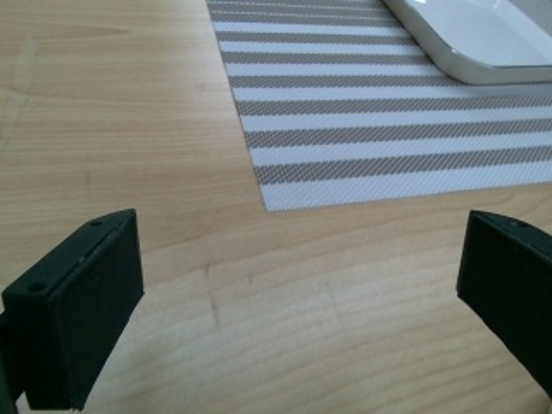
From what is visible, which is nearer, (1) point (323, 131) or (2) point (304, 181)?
(2) point (304, 181)

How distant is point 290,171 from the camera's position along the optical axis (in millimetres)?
180

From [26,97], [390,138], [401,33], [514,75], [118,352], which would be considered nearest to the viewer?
[118,352]

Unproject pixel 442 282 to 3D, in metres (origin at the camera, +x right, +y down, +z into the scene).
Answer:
(0.071, 0.032, 0.160)

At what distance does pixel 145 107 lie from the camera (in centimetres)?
18.6

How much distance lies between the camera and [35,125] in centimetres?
16.7

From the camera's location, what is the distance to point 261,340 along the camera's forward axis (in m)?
0.13

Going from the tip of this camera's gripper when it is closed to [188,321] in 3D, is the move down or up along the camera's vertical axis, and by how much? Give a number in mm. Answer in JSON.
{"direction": "down", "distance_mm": 33}

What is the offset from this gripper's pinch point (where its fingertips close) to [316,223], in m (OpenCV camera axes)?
(0.011, 0.000, 0.052)

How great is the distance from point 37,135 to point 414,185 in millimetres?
180

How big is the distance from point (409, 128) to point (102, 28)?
0.19 metres

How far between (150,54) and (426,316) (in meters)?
0.19

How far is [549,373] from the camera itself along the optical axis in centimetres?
7.1

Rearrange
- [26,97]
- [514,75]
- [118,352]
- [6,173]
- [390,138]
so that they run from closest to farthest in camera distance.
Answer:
[118,352] < [6,173] < [26,97] < [390,138] < [514,75]

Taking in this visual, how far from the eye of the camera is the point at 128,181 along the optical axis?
159mm

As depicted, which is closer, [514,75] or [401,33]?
[514,75]

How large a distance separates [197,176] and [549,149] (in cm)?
21.2

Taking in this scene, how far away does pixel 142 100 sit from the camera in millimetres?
188

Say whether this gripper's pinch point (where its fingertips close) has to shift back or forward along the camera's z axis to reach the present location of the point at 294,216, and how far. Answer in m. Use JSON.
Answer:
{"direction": "forward", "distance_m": 0.052}

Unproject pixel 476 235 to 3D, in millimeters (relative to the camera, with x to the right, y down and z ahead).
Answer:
(47, 7, 88)

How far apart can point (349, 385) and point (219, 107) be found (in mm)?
142

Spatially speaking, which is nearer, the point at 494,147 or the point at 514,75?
the point at 494,147

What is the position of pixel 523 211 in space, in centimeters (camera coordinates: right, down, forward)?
(12.7, 0.2, 19.4)

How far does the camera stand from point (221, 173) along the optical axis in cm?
17.1

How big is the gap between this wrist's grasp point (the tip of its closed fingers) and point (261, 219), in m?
0.05

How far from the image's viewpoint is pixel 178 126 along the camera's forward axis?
18.2cm
